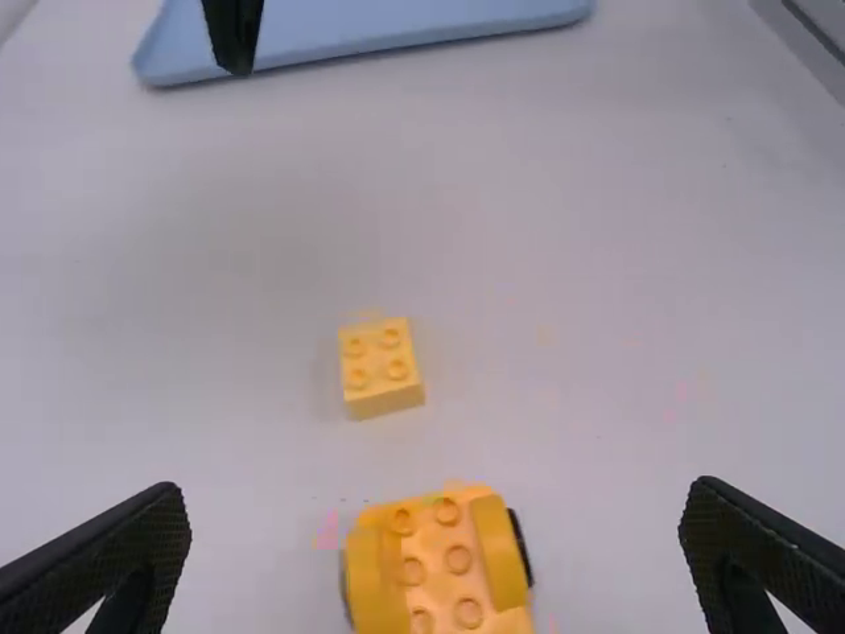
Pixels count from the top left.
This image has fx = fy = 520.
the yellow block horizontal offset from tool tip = 2.3 centimeters left
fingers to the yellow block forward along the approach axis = 11.6 centimeters
